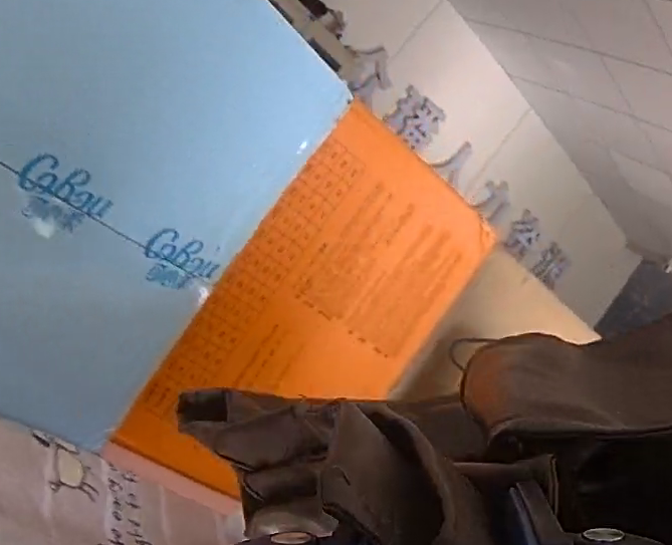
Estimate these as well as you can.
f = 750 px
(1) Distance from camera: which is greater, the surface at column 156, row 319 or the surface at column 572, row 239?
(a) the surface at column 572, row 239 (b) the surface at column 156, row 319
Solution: (a) the surface at column 572, row 239
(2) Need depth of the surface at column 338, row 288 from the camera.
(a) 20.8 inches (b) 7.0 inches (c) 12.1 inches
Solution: (a) 20.8 inches
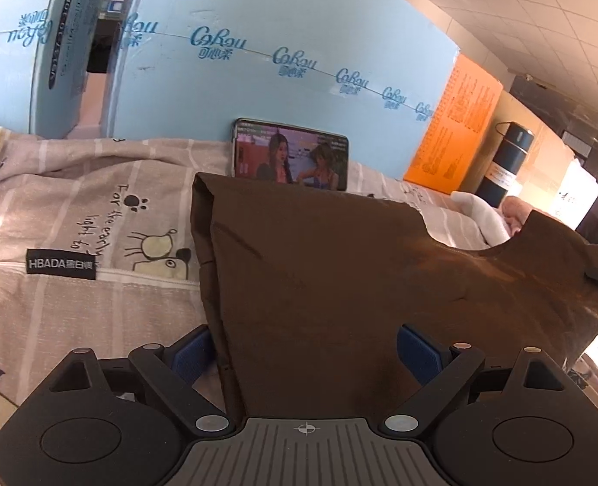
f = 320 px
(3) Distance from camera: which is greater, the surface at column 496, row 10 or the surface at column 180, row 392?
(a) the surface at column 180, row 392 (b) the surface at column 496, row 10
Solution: (b) the surface at column 496, row 10
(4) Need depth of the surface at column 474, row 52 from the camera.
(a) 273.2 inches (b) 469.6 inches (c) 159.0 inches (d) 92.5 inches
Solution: (c) 159.0 inches
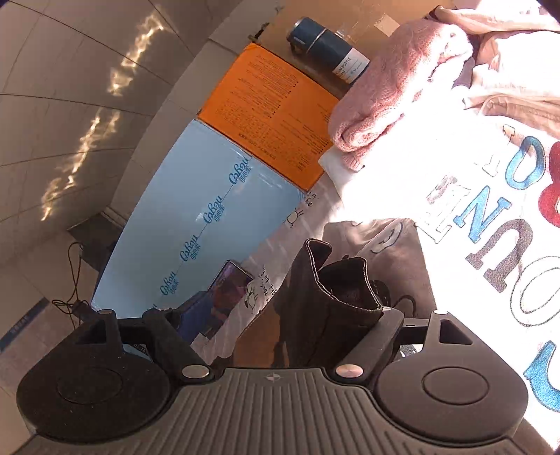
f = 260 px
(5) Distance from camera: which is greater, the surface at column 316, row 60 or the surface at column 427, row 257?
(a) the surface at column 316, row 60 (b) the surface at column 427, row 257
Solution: (a) the surface at column 316, row 60
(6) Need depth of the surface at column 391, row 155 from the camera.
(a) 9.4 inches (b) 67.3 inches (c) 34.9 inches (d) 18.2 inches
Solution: (a) 9.4 inches
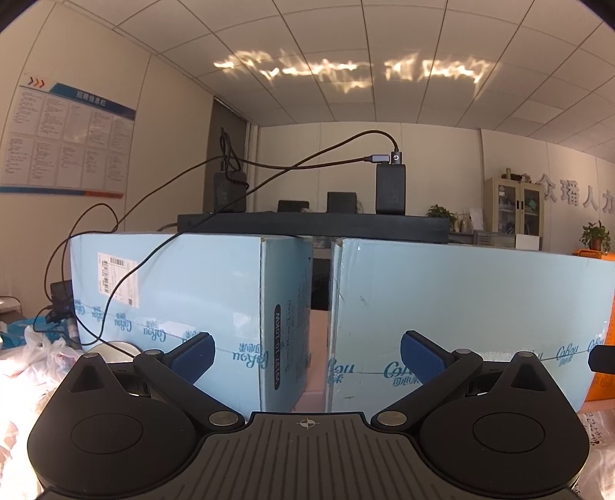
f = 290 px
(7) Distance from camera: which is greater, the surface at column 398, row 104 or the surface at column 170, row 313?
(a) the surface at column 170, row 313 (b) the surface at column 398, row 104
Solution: (b) the surface at column 398, row 104
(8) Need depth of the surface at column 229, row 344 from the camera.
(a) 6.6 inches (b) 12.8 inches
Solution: (b) 12.8 inches
